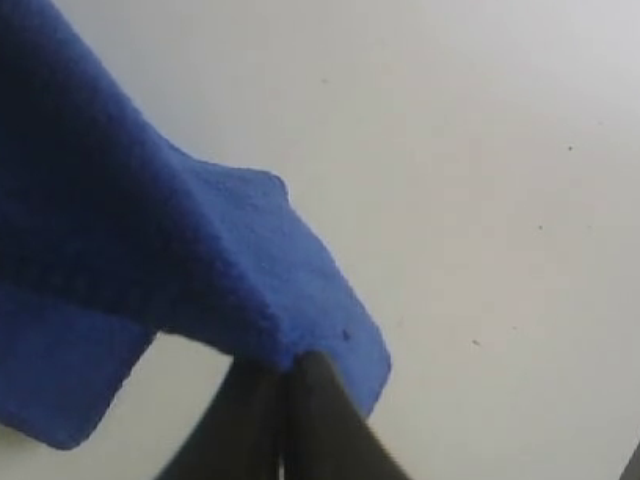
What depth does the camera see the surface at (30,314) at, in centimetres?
The depth of the surface at (30,314) is 26.3 cm.

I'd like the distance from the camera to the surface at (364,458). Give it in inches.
The surface at (364,458) has a depth from the camera of 3.4 in.

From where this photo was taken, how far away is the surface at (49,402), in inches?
Measured from the camera, the surface at (49,402) is 10.8 in away.

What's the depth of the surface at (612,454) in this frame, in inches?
The surface at (612,454) has a depth from the camera of 16.3 in.

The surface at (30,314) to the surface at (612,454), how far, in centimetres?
The vector from the surface at (30,314) to the surface at (612,454) has a length of 30.2 cm.

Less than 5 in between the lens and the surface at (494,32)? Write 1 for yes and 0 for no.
0

